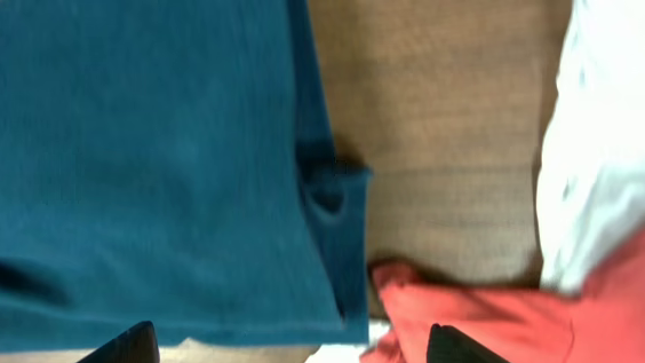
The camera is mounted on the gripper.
lateral delta fingertips to the red cloth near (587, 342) Answer: The side-to-side move that centers the gripper on the red cloth is 0.132 m to the right.
Tell me the along-axis distance from the gripper's tips to the red cloth. Answer: The forward offset of the red cloth from the gripper's fingertips along the approach axis is 0.057 m.
